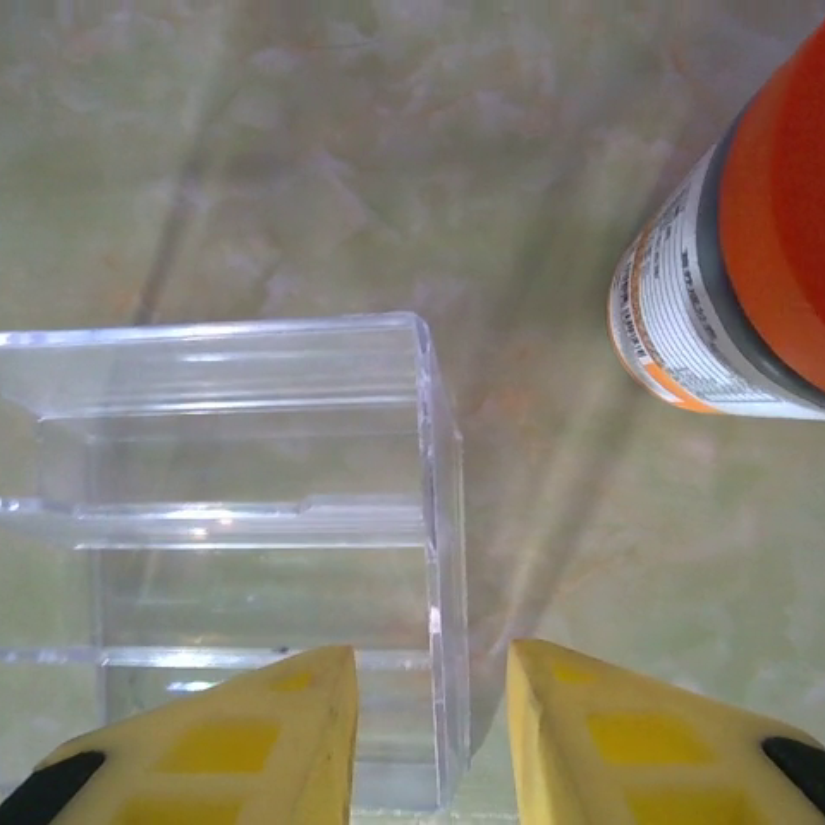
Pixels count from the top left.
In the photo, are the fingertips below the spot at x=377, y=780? no
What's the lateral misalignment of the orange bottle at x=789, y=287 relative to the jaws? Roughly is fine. 0.04 m to the right
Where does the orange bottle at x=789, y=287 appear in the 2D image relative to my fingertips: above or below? above
